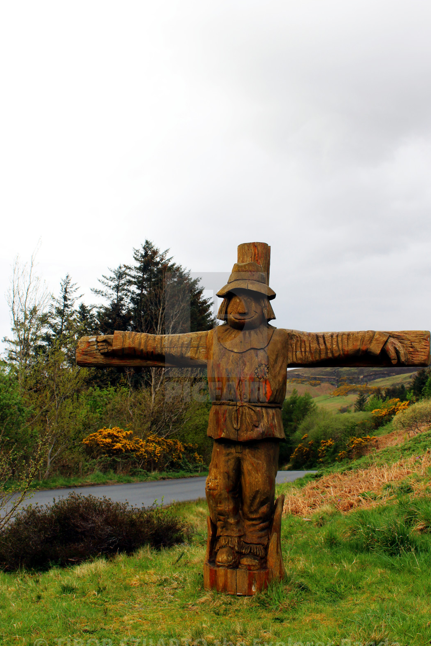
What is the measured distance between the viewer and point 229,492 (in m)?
4.26

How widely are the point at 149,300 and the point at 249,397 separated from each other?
61.1ft

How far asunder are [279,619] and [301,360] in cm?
207

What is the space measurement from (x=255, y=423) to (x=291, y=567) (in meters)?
1.68

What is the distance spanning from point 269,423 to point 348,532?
2624mm

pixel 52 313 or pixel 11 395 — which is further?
pixel 52 313

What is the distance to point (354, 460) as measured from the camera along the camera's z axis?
40.0 ft

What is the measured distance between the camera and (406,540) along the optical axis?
16.5ft

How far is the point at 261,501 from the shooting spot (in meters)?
4.21

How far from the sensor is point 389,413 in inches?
777

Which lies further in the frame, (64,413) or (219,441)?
(64,413)

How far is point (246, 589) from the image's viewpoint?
4.04 metres

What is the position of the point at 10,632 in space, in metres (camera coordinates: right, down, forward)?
(-1.47, 2.22, 3.52)

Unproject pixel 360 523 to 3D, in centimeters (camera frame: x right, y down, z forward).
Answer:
(170, 235, 575)

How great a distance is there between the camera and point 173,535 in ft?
21.4

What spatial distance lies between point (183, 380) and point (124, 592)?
1589 centimetres

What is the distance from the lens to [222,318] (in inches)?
181

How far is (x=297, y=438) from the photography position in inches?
992

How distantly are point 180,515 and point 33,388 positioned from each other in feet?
32.7

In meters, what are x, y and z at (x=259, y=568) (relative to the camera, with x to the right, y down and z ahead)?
(0.37, 2.05, 4.10)

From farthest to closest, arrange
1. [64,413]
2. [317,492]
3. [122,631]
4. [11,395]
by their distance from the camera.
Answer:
1. [64,413]
2. [11,395]
3. [317,492]
4. [122,631]

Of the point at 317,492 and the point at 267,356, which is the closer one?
the point at 267,356

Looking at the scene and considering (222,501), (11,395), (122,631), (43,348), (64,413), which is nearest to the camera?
(122,631)
